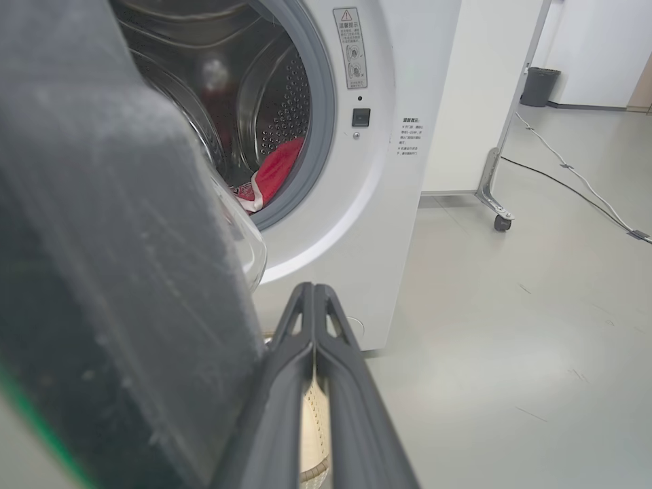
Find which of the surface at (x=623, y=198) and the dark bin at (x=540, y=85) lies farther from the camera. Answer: The dark bin at (x=540, y=85)
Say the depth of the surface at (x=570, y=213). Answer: 129.4 cm
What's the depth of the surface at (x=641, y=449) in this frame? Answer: 52.9 cm
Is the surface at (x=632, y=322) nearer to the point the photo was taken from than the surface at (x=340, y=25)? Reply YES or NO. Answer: NO
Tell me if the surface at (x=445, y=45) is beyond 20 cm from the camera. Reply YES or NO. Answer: YES
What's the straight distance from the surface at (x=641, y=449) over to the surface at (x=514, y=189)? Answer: 115.9 cm
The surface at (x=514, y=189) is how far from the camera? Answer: 148.0 cm
